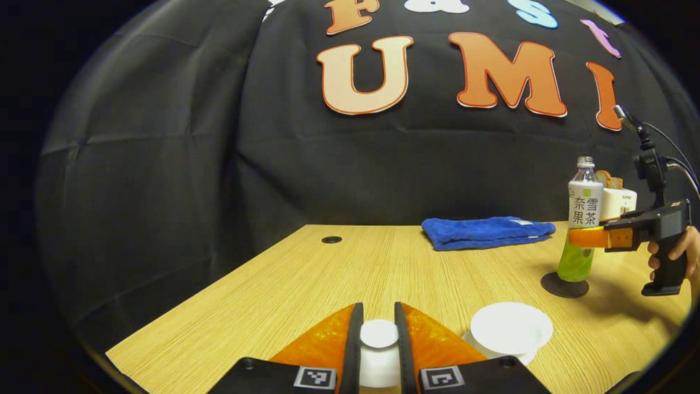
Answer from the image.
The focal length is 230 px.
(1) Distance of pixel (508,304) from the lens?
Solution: 17.0 centimetres
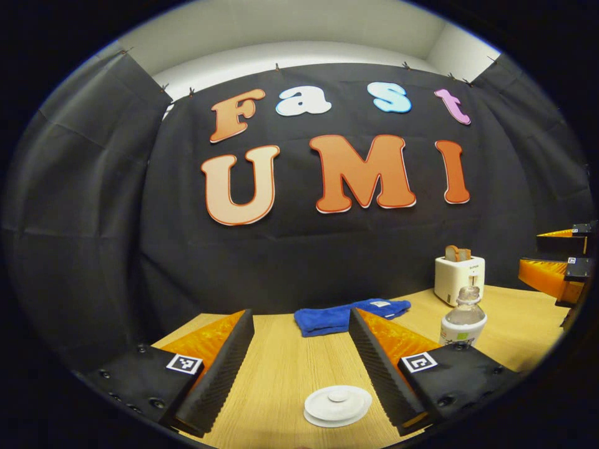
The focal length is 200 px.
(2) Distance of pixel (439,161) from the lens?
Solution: 63.1 centimetres
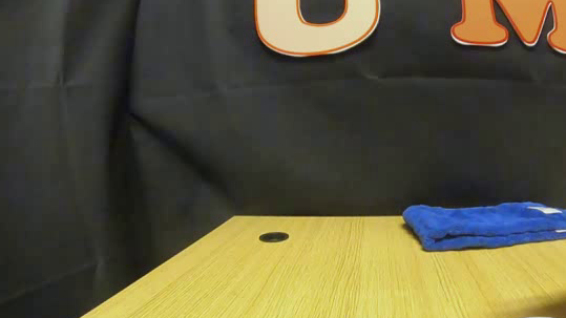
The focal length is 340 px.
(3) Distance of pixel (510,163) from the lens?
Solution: 58.2 centimetres
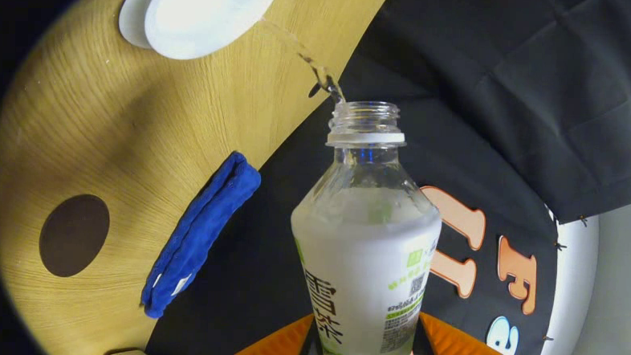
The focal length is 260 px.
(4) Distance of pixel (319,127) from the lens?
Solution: 70.7 centimetres
